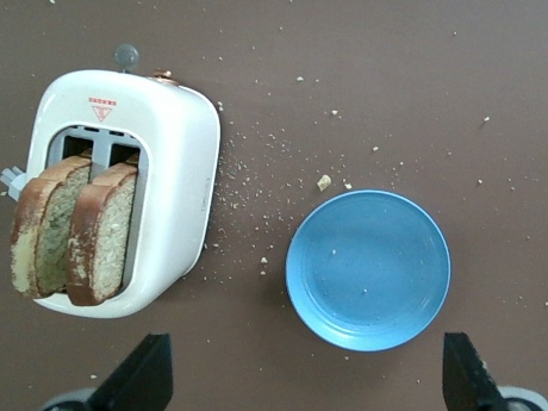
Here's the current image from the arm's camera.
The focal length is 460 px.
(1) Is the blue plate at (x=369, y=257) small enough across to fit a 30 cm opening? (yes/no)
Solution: yes
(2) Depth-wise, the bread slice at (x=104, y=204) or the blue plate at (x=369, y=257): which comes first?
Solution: the bread slice
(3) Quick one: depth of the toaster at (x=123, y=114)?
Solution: around 39.6 cm
